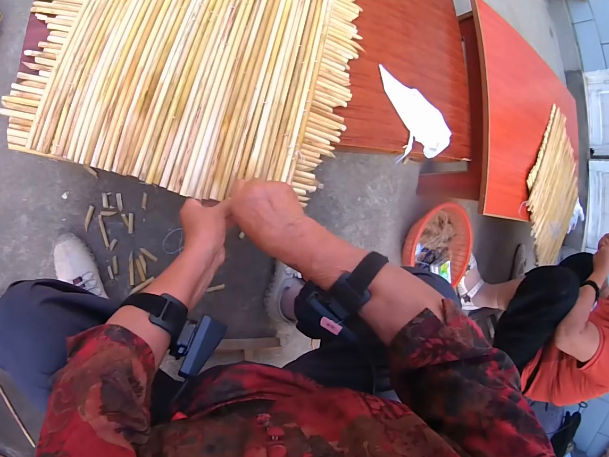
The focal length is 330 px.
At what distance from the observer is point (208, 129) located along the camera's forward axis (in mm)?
415

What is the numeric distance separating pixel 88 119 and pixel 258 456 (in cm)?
42.0

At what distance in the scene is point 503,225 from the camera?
3.722ft

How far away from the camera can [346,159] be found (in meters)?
0.79

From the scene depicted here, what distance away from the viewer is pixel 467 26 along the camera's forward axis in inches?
26.01

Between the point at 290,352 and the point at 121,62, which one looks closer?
the point at 121,62

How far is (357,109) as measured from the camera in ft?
1.78

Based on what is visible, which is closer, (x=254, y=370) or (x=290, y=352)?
(x=254, y=370)

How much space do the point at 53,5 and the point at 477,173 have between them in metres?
0.90

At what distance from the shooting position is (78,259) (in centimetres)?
50.3

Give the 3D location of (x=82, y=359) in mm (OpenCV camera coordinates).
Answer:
(-172, 113, 204)

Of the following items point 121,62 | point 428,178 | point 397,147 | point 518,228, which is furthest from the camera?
point 518,228

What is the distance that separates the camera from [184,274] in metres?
0.33

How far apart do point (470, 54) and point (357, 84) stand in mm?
413

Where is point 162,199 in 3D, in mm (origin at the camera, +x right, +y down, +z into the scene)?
(-280, -56, 605)

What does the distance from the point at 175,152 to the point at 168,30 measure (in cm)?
17.9

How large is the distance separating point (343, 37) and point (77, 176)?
562mm

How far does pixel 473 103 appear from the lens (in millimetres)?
680

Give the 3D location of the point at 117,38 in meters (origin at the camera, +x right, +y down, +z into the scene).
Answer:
(-0.243, -0.257, 0.333)

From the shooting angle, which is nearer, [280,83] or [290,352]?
[280,83]

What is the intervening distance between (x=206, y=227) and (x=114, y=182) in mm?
311

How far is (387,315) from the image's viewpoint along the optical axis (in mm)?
295

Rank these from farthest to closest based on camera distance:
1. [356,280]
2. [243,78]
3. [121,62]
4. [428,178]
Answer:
[428,178] > [243,78] > [121,62] > [356,280]
